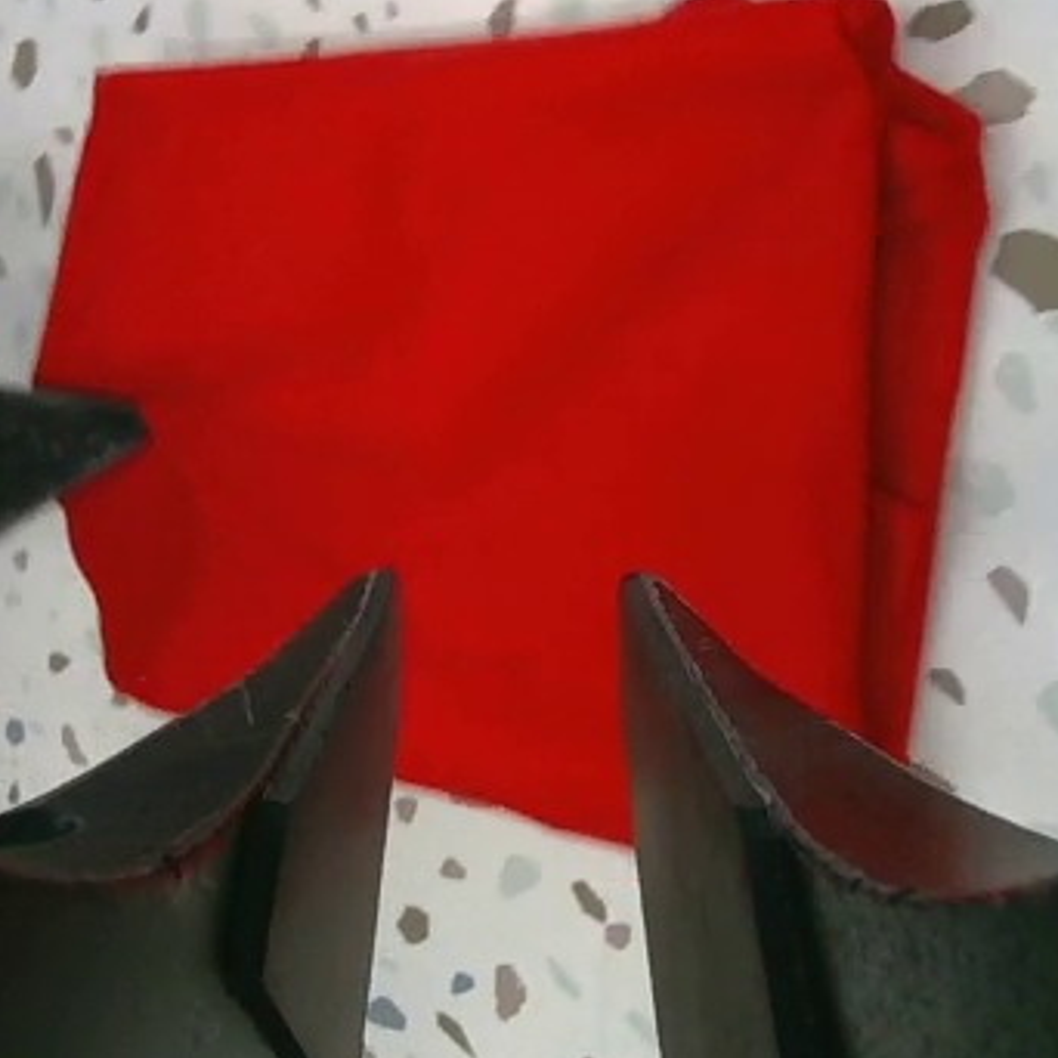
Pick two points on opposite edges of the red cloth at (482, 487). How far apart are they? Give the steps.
Physical size ≈ 22.3 cm
Opposite edges: (438, 788), (549, 38)
Size in the image = √((549 - 438)² + (788 - 38)²) = 758 px
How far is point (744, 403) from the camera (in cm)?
29.4
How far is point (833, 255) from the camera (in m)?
0.275
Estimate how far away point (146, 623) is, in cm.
43.8
